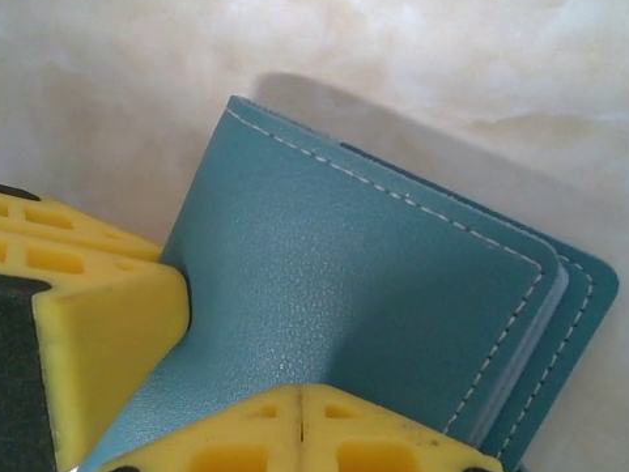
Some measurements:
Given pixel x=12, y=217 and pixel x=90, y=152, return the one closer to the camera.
pixel x=12, y=217

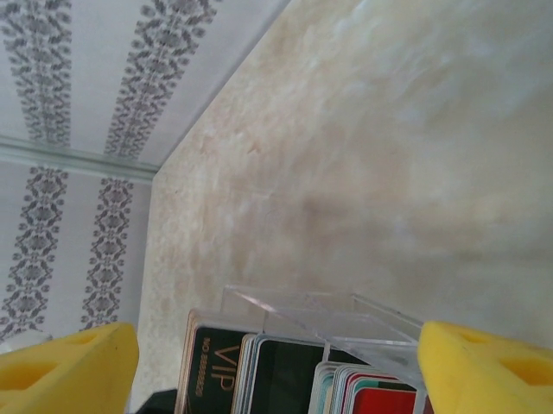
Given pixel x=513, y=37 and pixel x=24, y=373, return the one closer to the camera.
pixel x=24, y=373

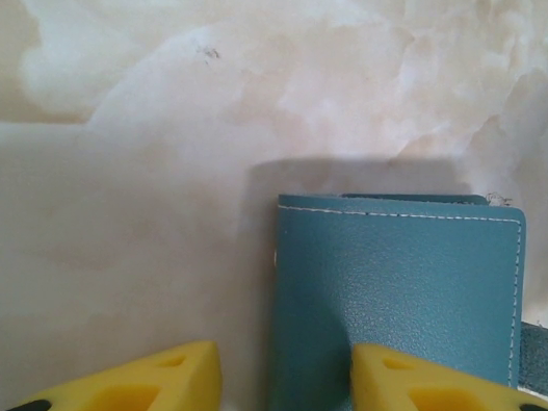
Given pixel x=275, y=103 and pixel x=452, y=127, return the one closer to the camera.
pixel x=275, y=103

